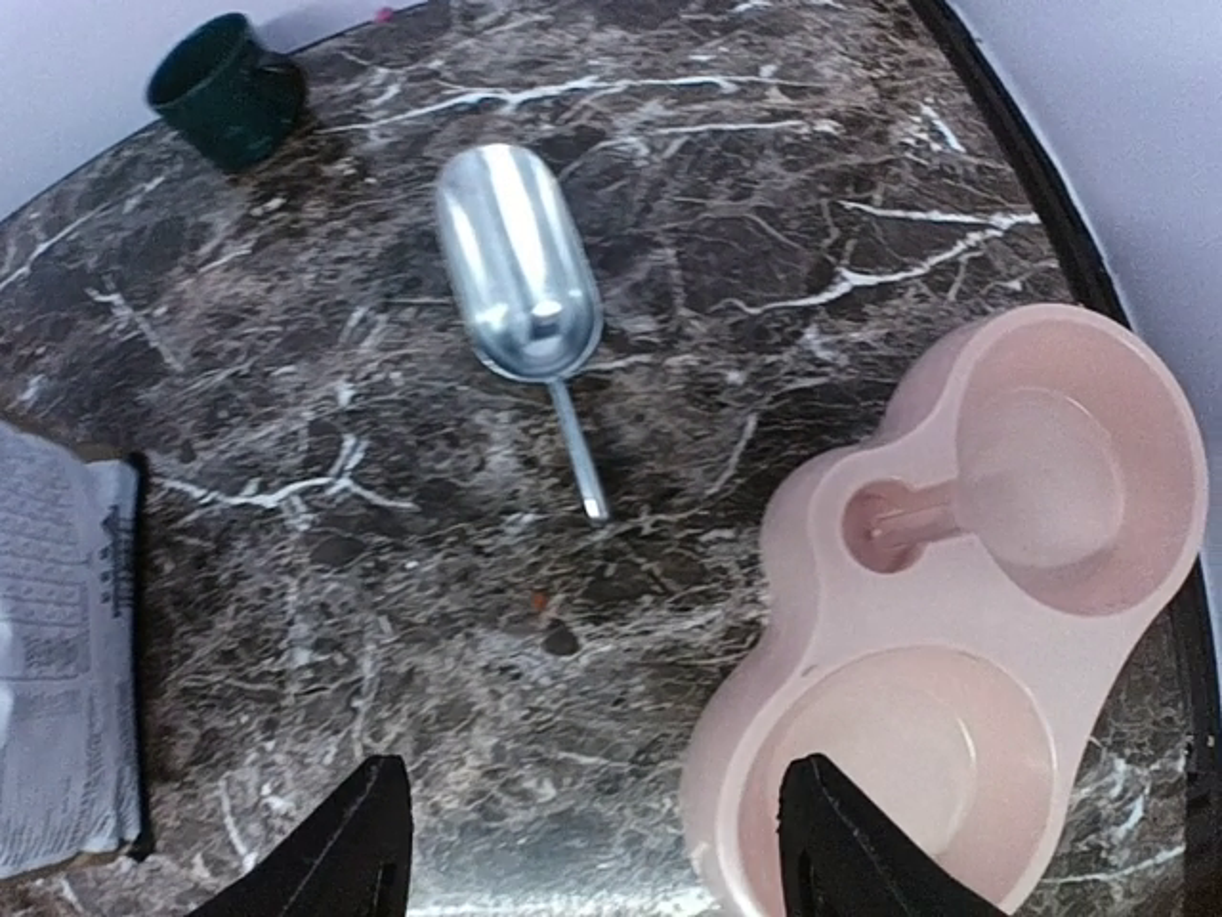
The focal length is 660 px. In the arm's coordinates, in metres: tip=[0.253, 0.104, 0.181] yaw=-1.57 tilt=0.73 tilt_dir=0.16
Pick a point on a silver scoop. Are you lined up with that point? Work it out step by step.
Silver scoop: at (510, 243)
Spot straight below the gripper: (655, 695)
Gap right in the image ≈ -0.056 m
Gap up in the image ≈ 0.188 m
Image right, in the arm's axes = (cos(yaw), sin(yaw)) = (cos(-1.57), sin(-1.57)) = (0.001, -1.000)
Image up, in the arm's axes = (-sin(yaw), cos(yaw)) = (1.000, 0.001)
Move = gap right * image right + gap up * image up = -0.056 * (0.001, -1.000) + 0.188 * (1.000, 0.001) = (0.188, 0.056) m
Goal = tip + move = (0.253, 0.104) + (0.188, 0.056) = (0.441, 0.160) m
Distance to move = sqrt(0.188^2 + 0.056^2) = 0.196 m
Lined up (within 0.02 m)? 0.196 >= 0.02, so no
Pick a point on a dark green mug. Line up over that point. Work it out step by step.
Dark green mug: at (231, 94)
Spot straight below the gripper: (655, 695)
Gap right in the image ≈ -0.250 m
Gap up in the image ≈ 0.337 m
Image right, in the arm's axes = (cos(yaw), sin(yaw)) = (cos(-1.57), sin(-1.57)) = (0.001, -1.000)
Image up, in the arm's axes = (-sin(yaw), cos(yaw)) = (1.000, 0.001)
Move = gap right * image right + gap up * image up = -0.250 * (0.001, -1.000) + 0.337 * (1.000, 0.001) = (0.337, 0.250) m
Goal = tip + move = (0.253, 0.104) + (0.337, 0.250) = (0.590, 0.354) m
Distance to move = sqrt(0.337^2 + 0.250^2) = 0.420 m
Lined up before the move (within 0.02 m)? 0.420 >= 0.02, so no
